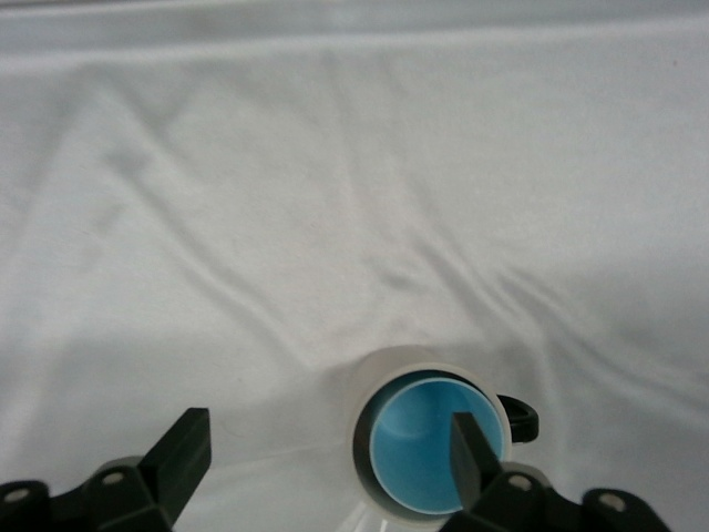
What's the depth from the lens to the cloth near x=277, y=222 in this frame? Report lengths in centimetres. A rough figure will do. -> 32 cm.
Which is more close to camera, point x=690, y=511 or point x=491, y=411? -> Point x=491, y=411.
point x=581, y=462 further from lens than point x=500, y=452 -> Yes.
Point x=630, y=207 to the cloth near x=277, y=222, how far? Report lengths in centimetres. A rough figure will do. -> 28 cm.
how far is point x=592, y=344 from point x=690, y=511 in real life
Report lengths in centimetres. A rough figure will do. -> 15 cm.
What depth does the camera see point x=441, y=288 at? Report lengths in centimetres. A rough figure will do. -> 33 cm.
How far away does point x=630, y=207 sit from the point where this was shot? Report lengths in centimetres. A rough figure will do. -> 34 cm.
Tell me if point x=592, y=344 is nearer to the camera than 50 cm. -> Yes.
